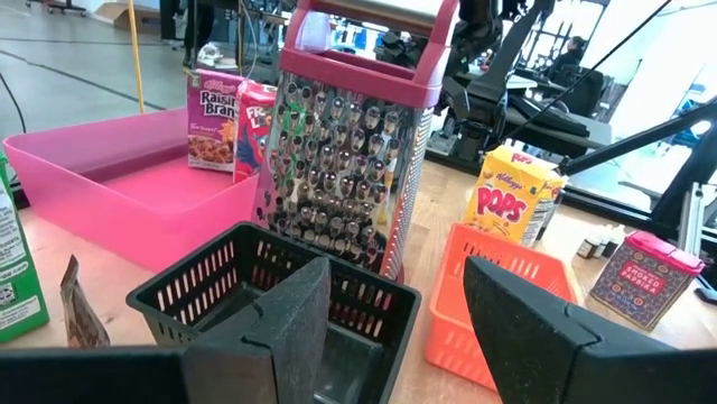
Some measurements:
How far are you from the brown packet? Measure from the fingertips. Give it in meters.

0.099

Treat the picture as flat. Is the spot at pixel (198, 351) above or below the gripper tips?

below

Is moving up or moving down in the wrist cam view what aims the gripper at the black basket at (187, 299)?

down

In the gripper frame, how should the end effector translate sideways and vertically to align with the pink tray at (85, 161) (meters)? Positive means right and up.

[-0.296, -0.027]

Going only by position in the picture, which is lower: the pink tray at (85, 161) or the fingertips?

the fingertips

